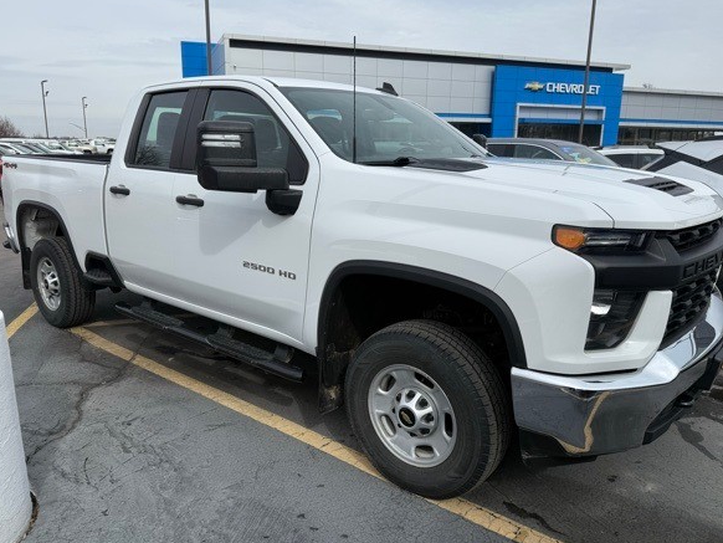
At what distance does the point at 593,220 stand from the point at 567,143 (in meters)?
8.77

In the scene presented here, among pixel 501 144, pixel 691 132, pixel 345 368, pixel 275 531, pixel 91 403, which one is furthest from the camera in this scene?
pixel 691 132

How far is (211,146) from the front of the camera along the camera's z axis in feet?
8.97

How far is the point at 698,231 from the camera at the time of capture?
8.38 ft

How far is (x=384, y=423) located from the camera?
2.92m

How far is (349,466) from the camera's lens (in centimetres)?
316

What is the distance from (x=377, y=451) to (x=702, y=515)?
1.57 m

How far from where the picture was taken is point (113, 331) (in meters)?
5.35

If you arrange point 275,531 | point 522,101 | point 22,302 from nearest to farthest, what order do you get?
point 275,531, point 22,302, point 522,101

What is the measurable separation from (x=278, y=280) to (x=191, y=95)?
158cm

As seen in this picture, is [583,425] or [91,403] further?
[91,403]

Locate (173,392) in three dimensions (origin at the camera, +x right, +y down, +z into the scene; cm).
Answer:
(-129, 83, 407)

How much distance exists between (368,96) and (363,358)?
1880 millimetres

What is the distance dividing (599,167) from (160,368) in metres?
3.37

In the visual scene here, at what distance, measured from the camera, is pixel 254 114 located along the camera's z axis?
3.47 m

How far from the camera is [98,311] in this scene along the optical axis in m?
5.97

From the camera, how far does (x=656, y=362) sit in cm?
236

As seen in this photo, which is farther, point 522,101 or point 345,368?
point 522,101

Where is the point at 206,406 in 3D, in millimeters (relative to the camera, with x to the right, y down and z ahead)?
(-1002, 877, 3835)

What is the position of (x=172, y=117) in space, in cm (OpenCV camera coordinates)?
(-130, -105, 403)

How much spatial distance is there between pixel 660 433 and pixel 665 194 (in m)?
1.01

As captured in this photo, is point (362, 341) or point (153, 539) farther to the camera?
point (362, 341)

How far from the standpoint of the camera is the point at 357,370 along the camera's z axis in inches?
114
